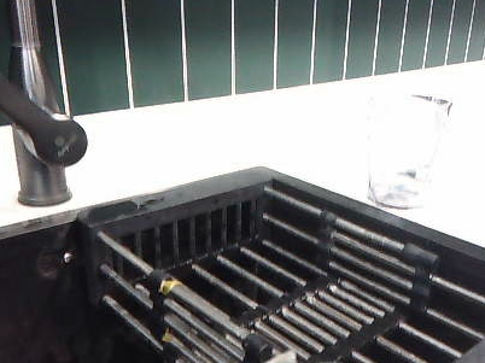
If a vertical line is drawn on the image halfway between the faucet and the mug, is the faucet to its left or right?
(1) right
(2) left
2
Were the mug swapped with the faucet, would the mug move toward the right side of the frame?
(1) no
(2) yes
1
